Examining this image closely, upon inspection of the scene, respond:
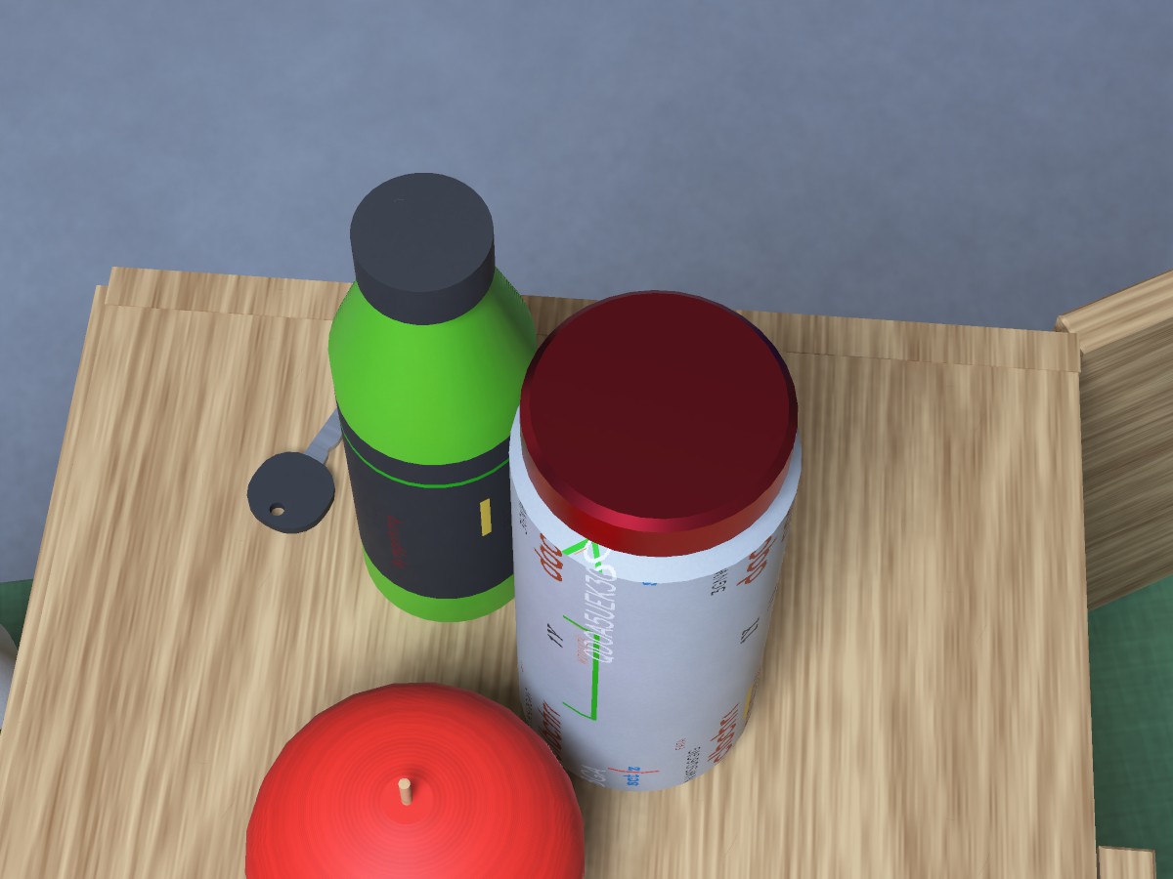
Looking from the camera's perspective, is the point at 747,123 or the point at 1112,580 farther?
the point at 747,123

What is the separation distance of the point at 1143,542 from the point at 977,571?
0.742 ft

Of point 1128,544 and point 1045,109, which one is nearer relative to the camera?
point 1128,544

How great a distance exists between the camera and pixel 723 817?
55.9 cm

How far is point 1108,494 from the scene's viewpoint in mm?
737

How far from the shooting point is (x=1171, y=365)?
0.66m

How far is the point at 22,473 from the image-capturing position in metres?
1.70

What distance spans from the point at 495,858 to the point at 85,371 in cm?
21.1

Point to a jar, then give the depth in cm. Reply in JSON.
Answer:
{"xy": [649, 533], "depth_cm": 43.4}

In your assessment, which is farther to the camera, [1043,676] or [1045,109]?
[1045,109]

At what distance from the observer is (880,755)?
1.862ft

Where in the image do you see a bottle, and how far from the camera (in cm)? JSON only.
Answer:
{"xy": [431, 397], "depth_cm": 48.7}

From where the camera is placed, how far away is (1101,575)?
2.653 feet

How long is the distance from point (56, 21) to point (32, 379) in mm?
353

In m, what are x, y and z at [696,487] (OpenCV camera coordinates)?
(0.021, 0.009, 0.436)

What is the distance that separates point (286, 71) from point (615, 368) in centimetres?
148.5

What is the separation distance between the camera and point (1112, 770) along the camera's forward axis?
813 mm

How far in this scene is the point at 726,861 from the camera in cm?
55.4

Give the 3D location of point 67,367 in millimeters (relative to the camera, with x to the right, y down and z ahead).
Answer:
(-404, -56, 1740)
